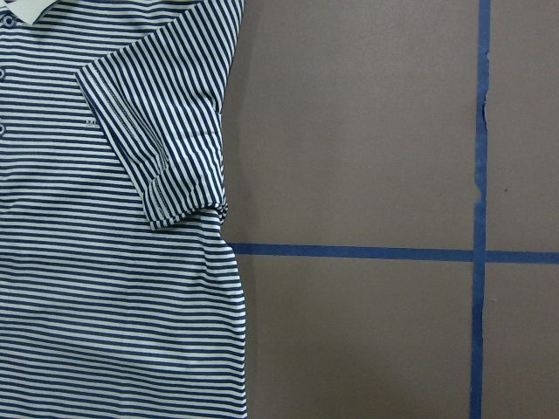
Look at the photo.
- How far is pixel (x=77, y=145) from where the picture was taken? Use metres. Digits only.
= 0.361
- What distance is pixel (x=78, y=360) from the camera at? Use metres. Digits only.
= 0.352
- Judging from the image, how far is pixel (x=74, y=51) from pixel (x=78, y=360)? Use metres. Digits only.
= 0.276
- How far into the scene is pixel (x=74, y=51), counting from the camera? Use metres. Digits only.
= 0.368
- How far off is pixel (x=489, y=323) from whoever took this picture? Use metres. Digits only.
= 0.343
